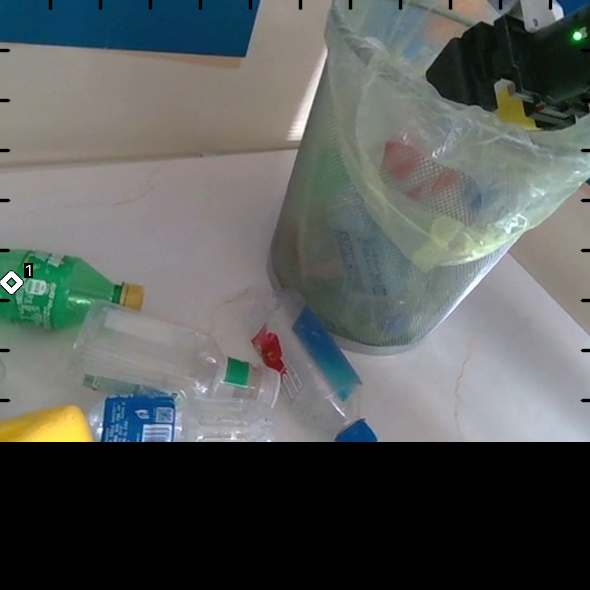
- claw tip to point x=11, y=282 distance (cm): 38
